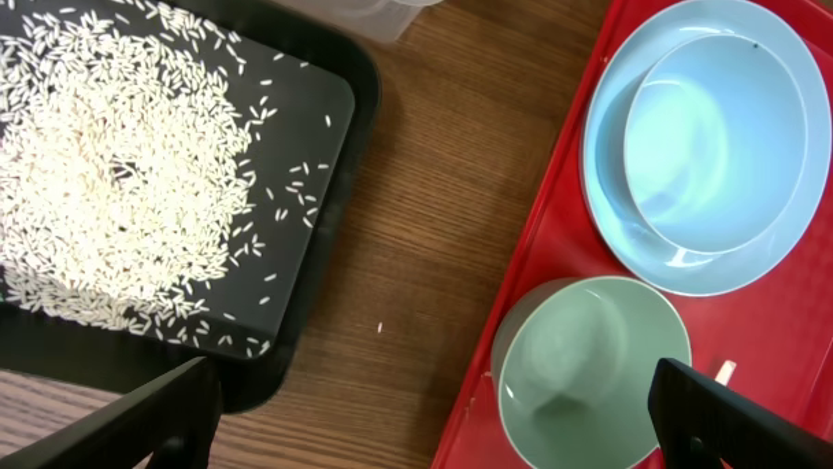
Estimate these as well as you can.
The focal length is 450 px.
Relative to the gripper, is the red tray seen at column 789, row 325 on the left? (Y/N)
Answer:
N
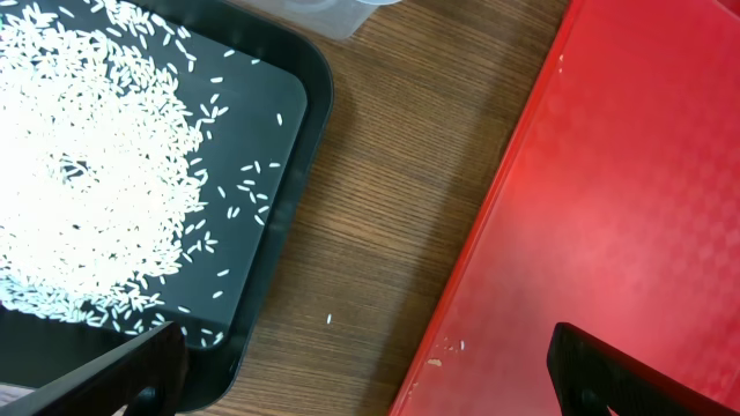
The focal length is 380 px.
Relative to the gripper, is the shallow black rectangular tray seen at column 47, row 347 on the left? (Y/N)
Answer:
Y
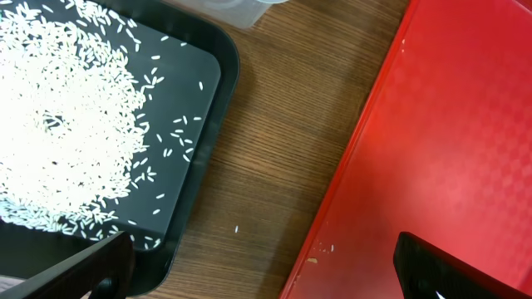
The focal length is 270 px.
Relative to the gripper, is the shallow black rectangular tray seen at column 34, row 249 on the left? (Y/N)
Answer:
Y
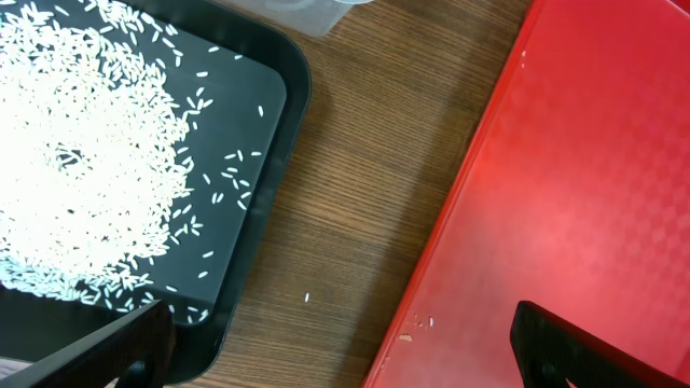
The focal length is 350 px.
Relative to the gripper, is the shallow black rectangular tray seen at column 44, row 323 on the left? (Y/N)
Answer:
Y
